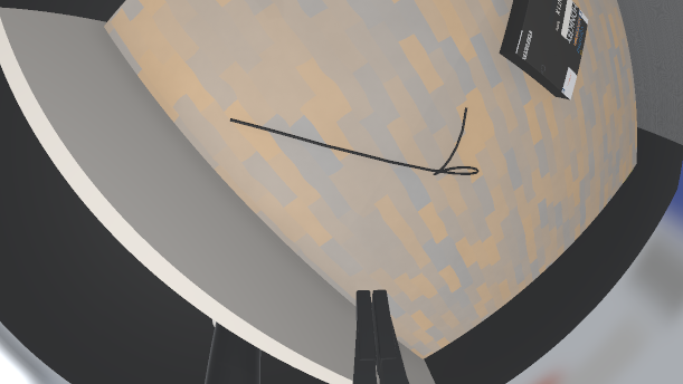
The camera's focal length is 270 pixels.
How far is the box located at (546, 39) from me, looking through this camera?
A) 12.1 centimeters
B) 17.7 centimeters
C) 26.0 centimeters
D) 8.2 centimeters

C

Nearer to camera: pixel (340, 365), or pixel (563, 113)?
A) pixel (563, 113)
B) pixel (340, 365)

B

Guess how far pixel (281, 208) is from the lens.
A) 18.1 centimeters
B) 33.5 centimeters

B

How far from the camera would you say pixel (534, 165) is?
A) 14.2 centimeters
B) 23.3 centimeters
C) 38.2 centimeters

C

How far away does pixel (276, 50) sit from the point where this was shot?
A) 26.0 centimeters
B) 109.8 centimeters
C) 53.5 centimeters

A

